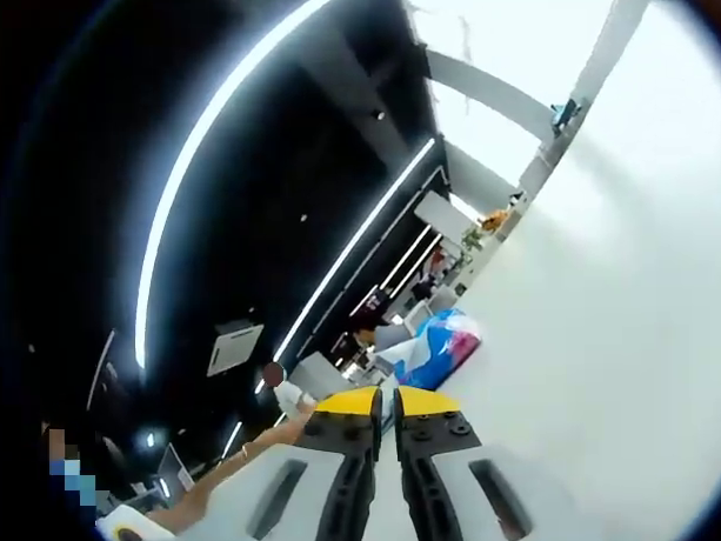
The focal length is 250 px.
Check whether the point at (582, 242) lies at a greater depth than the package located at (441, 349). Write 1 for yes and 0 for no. 0
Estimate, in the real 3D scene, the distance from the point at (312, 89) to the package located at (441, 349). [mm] 2486 millimeters.
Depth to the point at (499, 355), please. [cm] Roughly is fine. 20 centimeters.
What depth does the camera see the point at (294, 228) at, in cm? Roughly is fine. 316 centimeters.
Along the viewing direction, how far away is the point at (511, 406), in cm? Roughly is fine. 12 centimeters.
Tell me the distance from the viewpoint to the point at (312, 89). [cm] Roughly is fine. 189 centimeters.
